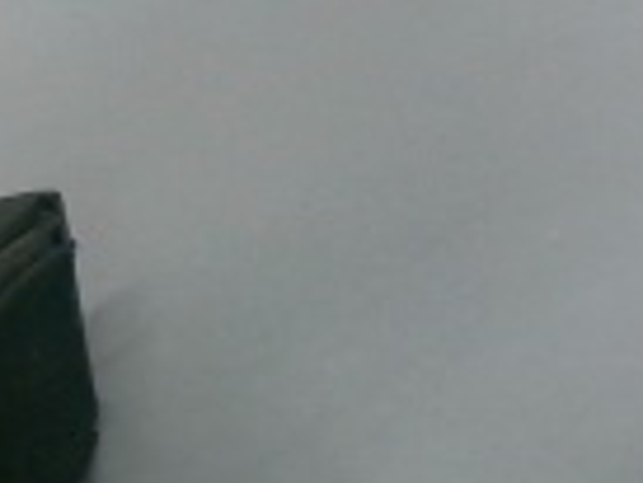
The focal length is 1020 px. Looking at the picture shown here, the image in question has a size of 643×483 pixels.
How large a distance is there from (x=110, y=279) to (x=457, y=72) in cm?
4.3

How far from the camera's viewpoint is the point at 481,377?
98 mm

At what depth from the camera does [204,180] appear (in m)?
0.111

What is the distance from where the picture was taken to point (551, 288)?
101 mm

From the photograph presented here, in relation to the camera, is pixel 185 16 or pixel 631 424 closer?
pixel 631 424

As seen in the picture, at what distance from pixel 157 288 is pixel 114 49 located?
3.0cm

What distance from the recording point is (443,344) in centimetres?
10.0

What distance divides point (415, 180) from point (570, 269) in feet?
0.062

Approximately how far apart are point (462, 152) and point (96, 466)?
4.8 cm

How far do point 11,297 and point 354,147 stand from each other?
0.143ft

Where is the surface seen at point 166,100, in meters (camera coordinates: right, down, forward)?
(-0.016, -0.015, 0.116)

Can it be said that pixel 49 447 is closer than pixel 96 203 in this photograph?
Yes

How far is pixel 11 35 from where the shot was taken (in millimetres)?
122

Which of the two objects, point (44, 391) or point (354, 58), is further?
point (354, 58)

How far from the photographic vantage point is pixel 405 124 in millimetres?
111

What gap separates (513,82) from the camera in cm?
11.1

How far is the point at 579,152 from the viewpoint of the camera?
4.20 inches

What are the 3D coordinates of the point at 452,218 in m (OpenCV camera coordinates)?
(0.014, -0.002, 0.105)

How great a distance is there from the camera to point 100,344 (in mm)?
105

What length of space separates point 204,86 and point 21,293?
0.141ft

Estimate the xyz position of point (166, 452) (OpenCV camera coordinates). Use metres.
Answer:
(-0.014, 0.020, 0.099)
